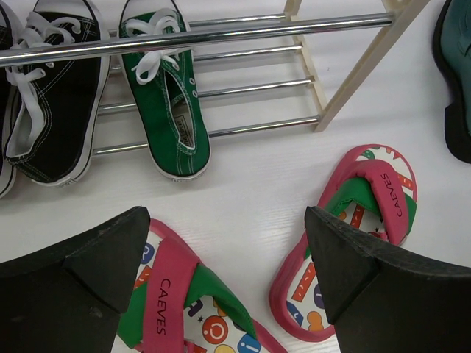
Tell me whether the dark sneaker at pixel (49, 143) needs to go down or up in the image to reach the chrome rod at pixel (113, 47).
Up.
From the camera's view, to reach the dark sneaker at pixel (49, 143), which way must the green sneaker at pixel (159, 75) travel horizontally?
Left.
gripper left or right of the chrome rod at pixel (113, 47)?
Right.
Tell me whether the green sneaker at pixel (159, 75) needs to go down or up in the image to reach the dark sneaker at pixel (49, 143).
Down.
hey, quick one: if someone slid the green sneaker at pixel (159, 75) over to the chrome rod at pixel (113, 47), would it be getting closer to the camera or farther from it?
Closer.
